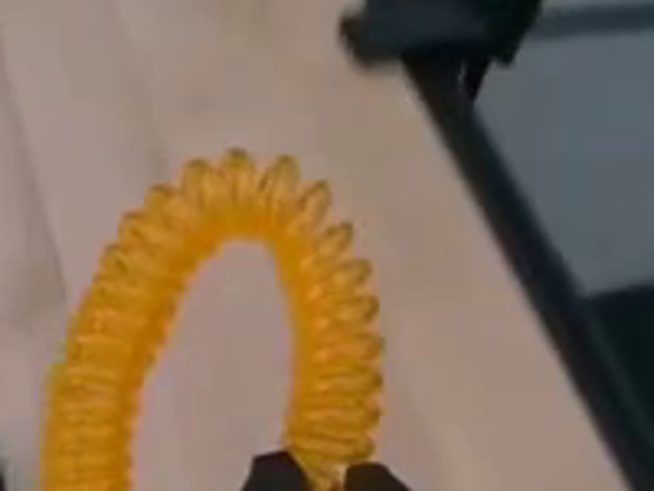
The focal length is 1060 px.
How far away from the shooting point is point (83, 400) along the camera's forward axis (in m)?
0.114

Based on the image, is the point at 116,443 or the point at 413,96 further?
the point at 413,96

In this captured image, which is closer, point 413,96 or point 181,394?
point 181,394

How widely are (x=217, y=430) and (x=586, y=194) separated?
4.775 ft

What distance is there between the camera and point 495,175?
40.4cm

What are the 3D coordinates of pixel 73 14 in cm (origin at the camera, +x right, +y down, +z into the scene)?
(-10.0, -9.0, 41.7)

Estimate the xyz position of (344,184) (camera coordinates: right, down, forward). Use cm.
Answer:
(0.5, -2.1, 38.6)

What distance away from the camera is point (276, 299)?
1.140 feet

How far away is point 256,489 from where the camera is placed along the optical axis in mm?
96

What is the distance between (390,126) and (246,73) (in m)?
0.059

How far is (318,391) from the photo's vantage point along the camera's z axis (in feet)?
0.353

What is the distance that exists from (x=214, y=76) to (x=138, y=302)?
0.995 feet

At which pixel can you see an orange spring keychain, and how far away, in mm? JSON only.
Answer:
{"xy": [197, 374], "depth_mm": 323}

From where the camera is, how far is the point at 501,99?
180.6cm

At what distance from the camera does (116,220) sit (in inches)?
14.02

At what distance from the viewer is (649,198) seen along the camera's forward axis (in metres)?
1.718

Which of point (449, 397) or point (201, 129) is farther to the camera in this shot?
point (201, 129)

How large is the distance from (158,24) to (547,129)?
141.9cm
